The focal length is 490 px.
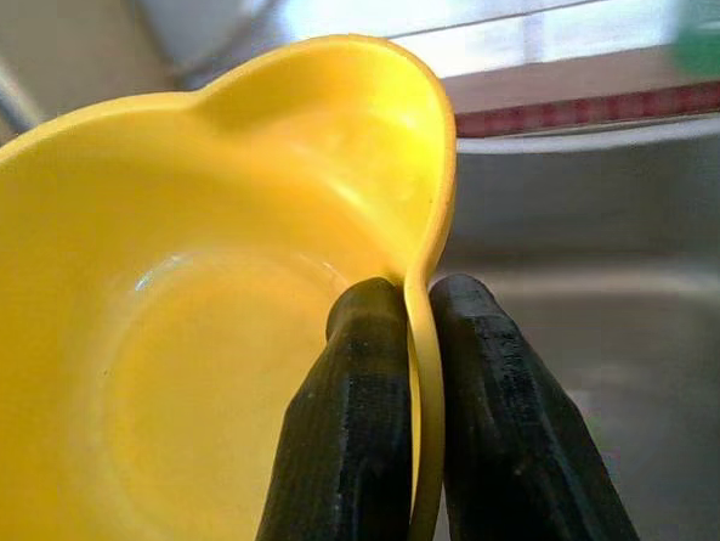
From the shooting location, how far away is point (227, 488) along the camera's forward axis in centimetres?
11.8

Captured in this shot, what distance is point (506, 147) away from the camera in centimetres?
31.7

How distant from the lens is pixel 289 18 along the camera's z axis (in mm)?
380

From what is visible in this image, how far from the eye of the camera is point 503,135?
328 millimetres

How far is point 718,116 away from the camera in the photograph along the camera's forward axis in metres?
0.284

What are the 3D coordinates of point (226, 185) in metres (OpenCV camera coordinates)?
(-0.033, -0.021, 0.121)

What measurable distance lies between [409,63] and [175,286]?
0.280 feet

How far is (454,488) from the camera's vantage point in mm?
65

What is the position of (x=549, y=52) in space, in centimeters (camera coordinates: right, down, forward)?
(14.2, -16.4, 35.9)

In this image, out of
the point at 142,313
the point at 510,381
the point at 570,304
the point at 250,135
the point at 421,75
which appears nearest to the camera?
the point at 510,381

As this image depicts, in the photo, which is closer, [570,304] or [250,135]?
[250,135]

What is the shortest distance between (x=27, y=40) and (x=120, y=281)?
0.820 ft

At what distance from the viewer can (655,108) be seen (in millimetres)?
299

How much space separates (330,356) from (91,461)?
9.3 centimetres

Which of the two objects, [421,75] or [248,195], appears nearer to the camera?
[421,75]

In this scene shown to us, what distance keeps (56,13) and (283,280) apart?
301mm

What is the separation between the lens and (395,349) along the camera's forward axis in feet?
0.226

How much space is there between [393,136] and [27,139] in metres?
0.079

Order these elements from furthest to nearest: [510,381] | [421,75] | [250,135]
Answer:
[250,135] → [421,75] → [510,381]

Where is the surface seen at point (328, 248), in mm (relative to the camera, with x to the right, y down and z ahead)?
(-8, -6, 124)

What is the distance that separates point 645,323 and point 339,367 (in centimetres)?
37.0

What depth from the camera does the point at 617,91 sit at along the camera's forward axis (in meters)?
0.319

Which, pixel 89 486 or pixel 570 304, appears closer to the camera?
pixel 89 486
